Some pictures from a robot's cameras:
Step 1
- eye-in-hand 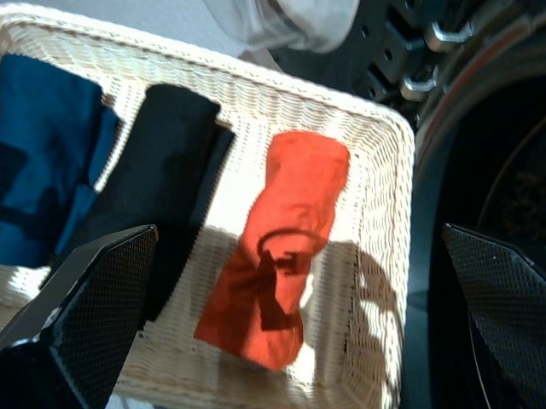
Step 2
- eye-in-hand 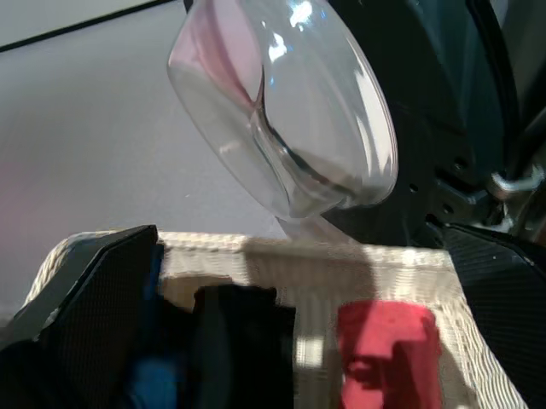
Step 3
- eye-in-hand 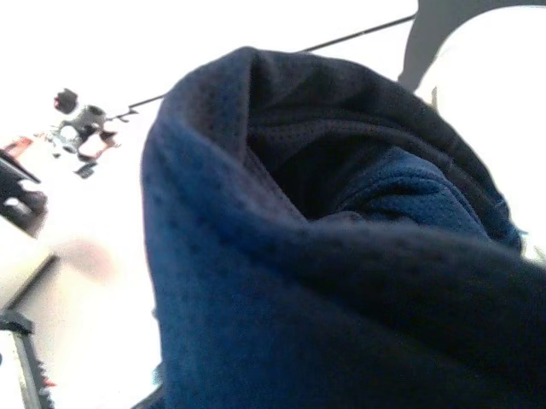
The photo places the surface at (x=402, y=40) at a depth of 143 centimetres.
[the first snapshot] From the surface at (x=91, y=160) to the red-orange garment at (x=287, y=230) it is 23 centimetres.
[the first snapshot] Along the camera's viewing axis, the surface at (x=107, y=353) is 8 centimetres out.
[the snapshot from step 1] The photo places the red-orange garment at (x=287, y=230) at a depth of 34 centimetres.
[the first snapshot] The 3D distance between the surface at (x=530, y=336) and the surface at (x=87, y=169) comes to 39 centimetres.
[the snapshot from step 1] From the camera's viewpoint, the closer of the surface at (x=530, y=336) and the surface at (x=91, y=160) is the surface at (x=530, y=336).
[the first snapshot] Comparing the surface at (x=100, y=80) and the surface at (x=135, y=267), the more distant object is the surface at (x=100, y=80).
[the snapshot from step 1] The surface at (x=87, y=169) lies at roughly 36 centimetres from the camera.
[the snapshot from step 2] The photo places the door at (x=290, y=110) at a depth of 28 centimetres.
